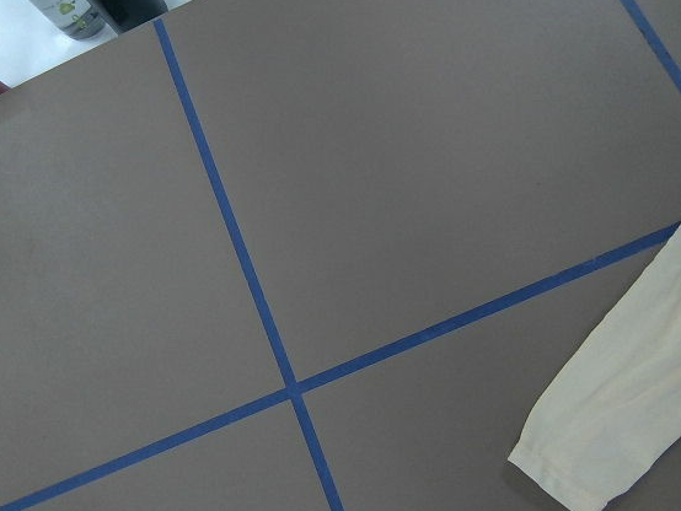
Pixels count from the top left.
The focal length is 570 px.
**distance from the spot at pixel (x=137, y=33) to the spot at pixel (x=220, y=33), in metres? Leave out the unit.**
0.090

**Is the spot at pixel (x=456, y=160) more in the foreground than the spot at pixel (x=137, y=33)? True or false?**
true

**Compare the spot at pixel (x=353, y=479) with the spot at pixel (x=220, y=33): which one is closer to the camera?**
spot at pixel (x=353, y=479)

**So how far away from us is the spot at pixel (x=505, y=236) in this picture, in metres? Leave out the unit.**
0.479

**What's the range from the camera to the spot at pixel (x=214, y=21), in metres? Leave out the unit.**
0.567

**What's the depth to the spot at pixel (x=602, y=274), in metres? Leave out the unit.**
0.462

